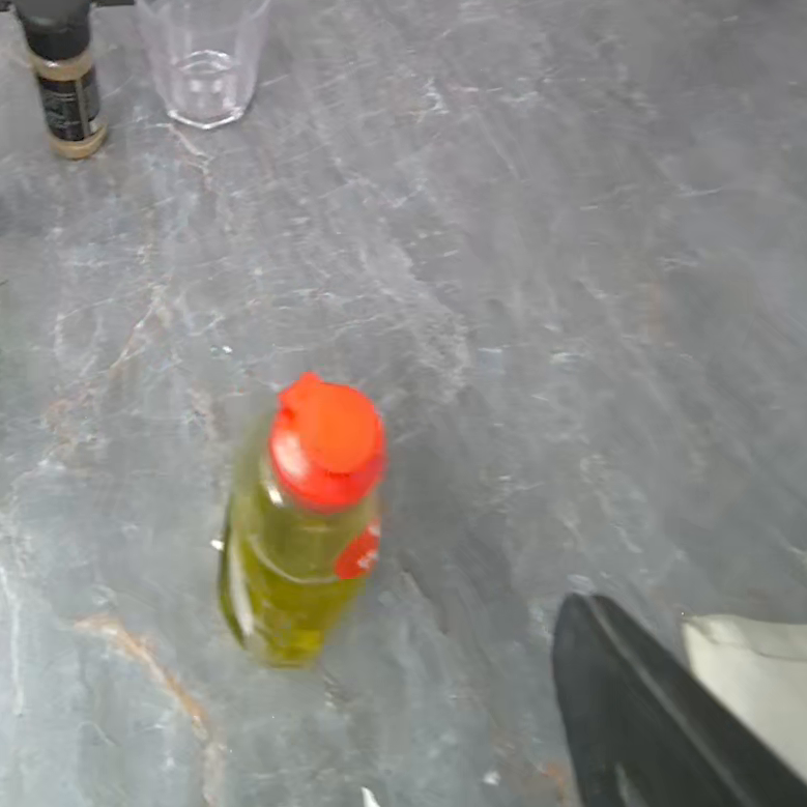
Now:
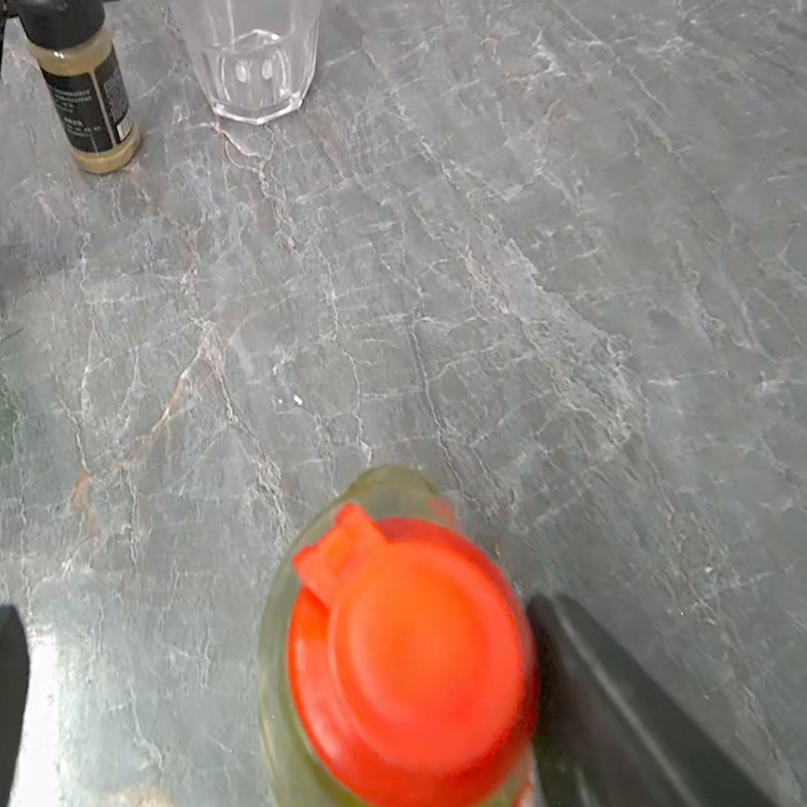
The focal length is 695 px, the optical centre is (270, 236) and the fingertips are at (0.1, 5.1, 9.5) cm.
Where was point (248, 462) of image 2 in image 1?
[186, 393]
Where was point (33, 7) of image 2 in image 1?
[37, 27]
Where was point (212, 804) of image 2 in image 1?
[152, 626]
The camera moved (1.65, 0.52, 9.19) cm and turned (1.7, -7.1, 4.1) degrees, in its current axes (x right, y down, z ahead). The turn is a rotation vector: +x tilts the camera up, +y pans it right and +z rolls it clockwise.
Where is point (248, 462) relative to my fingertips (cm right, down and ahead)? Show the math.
In image 1: (186, 393)
Lens distortion: small
With the camera's turn undone = (186, 393) rotated by (-1.7, 7.1, -4.1) degrees = (284, 416)
Shift in y = 416 − 462 = -46 px
Pixels from centre = 416 − 236 = 180 px
Depth = (focal length × move down − pixels from centre × move ahead) ÷ shift = (695 × 0.52 − 180 × 9.19) ÷ (-46) = (361.4 − 1654.2) ÷ (-46) = -1292.8 ÷ (-46) = 28.1 cm
Right of the camera ≈ -0.9 cm
Down from the camera ≈ 8.5 cm
From the fingertips = (right, down, depth) − fingertips = (-0.9, 8.5, 28.1) − (0.1, 5.1, 9.5) = (-1.0, 3.4, 18.6) cm
Between the fingers? no
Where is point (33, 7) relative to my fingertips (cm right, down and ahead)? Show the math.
In image 1: (37, 27)
Lens distortion: small
With the camera's turn undone = (37, 27) rotated by (-1.7, 7.1, -4.1) degrees = (118, 69)
Shift in x = 118 − 33 = 85 px
Pixels from centre = 118 − 270 = -152 px
Depth = (focal length × move right − pixels from centre × move ahead) ÷ shift = (695 × 1.65 − (-152) × 9.19) ÷ 85 = (1146.75 − (-1396.88)) ÷ 85 = 2543.63 ÷ 85 = 29.9 cm
Right of the camera ≈ -10.2 cm
Down from the camera ≈ -9.2 cm
From the fingertips = (right, down, depth) − fingertips = (-10.2, -9.2, 29.9) − (0.1, 5.1, 9.5) = (-10.3, -14.3, 20.4) cm
Between the fingers? no
